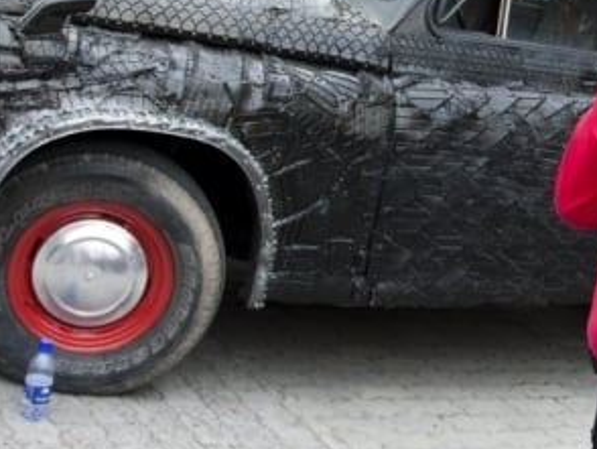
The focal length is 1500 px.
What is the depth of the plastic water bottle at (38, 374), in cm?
496.1
